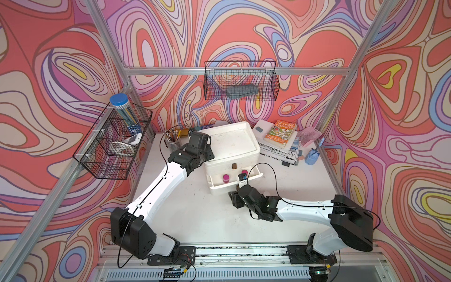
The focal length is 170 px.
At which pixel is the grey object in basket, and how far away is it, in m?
(231, 91), 1.023 m
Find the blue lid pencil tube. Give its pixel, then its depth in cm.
(120, 102), 70.0 cm
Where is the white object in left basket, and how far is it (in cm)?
(127, 146), 72.2 cm
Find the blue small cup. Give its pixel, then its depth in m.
(311, 155), 1.002 m
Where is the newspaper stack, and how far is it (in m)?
(292, 157), 1.041 m
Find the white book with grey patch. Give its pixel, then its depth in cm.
(260, 129), 111.3 cm
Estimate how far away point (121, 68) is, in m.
0.87
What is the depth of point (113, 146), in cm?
72.5
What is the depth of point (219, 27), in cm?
79.0
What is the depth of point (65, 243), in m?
0.59
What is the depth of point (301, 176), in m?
1.03
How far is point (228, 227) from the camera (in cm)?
83.0
